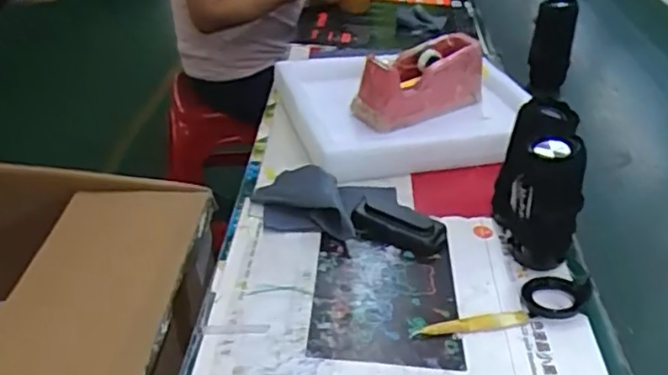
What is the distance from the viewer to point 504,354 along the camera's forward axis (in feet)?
1.906

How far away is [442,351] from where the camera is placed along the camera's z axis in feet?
1.904

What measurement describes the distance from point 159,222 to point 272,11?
2.522 feet

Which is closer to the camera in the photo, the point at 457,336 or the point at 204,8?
the point at 457,336

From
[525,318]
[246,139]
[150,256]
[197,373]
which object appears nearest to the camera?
[197,373]

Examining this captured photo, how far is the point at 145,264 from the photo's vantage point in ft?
2.903

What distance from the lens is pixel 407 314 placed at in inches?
24.26

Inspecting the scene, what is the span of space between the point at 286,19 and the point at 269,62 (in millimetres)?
111

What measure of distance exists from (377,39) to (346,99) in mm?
351

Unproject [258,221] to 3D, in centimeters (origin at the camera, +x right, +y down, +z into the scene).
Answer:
(-8.8, 4.0, 72.7)

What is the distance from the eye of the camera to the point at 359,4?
54.47 inches

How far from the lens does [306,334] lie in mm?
590

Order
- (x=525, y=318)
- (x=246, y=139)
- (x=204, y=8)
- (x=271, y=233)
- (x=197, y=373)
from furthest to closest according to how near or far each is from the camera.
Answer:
(x=246, y=139), (x=204, y=8), (x=271, y=233), (x=525, y=318), (x=197, y=373)

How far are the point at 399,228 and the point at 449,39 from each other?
0.356 metres

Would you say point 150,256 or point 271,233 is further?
point 150,256

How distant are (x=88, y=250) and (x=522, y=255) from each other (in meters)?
0.596

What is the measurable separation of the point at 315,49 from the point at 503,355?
0.757m

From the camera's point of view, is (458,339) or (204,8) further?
(204,8)

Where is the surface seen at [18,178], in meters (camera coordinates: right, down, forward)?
(-0.455, -0.013, 0.901)

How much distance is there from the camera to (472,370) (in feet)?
1.860

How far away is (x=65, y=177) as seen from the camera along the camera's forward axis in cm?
89.2

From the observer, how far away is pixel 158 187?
0.880 meters

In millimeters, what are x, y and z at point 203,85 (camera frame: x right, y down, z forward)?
(-341, -267, 1626)
